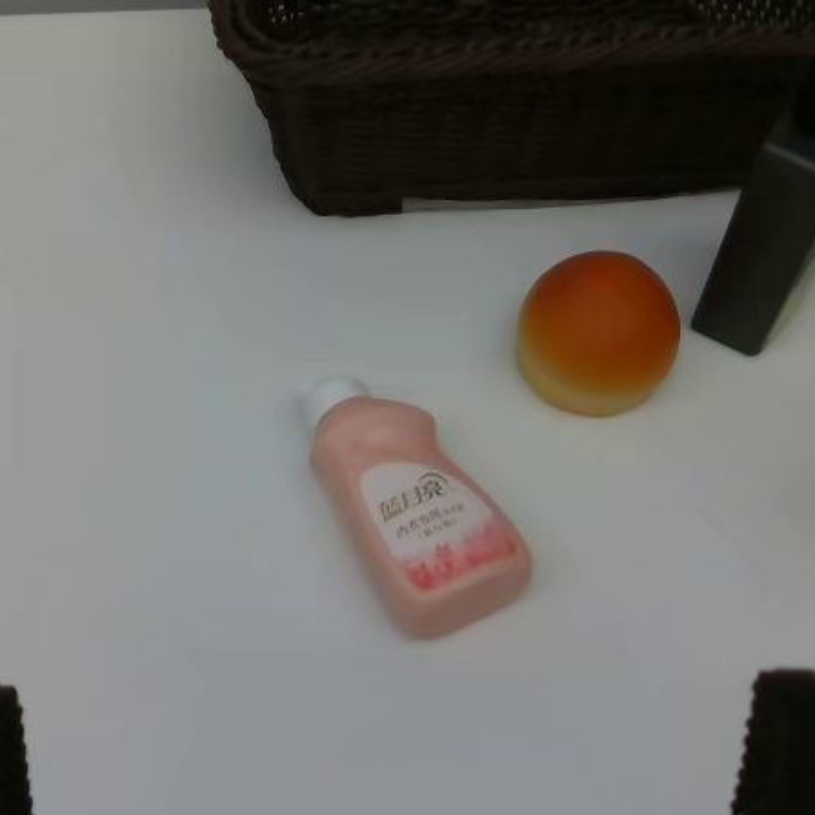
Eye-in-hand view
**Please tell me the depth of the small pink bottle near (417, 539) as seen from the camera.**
40 cm

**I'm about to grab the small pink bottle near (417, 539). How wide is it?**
5 cm

